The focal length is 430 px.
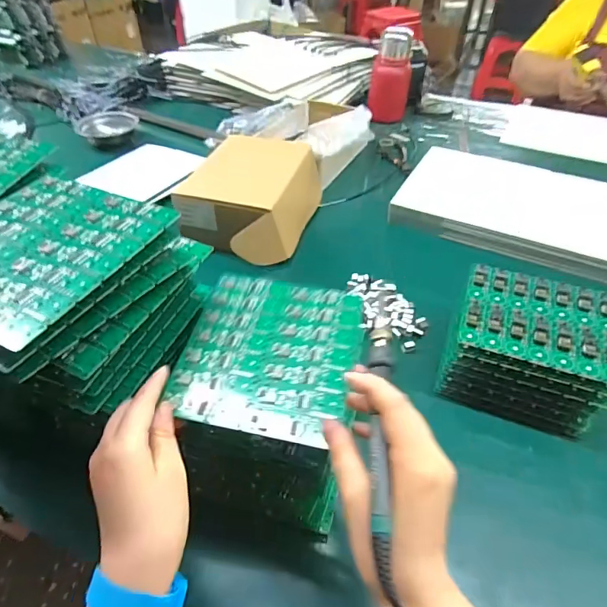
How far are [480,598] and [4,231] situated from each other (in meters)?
0.464

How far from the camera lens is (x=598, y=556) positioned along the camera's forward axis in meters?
0.378

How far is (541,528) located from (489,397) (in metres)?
0.132

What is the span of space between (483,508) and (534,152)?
777 millimetres

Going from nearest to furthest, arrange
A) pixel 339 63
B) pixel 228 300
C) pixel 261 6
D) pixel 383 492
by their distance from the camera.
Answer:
pixel 383 492
pixel 228 300
pixel 339 63
pixel 261 6

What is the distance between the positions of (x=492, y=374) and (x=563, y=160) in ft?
2.161

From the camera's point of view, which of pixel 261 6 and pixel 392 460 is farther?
pixel 261 6

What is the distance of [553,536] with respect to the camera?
38.8 centimetres

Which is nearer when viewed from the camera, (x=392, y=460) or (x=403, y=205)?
(x=392, y=460)

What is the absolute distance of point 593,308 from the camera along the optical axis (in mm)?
473

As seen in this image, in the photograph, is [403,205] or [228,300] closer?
[228,300]

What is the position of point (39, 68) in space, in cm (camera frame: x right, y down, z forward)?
(-78.9, -70.0, 127.0)

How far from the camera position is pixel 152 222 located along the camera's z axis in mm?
320

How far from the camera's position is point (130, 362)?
328mm

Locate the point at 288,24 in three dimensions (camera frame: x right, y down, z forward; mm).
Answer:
(-77, -1369, 2148)

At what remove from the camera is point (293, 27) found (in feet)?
7.080

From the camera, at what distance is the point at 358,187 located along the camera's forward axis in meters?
0.802

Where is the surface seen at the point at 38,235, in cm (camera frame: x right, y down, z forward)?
(-19.2, -4.9, 30.6)

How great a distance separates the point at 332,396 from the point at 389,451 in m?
0.075

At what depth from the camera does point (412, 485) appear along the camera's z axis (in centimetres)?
24.7

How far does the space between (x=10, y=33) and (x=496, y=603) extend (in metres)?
1.654

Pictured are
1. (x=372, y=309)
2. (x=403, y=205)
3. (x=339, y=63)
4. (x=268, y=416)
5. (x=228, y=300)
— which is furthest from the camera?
(x=339, y=63)

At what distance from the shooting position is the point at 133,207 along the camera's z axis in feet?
1.095
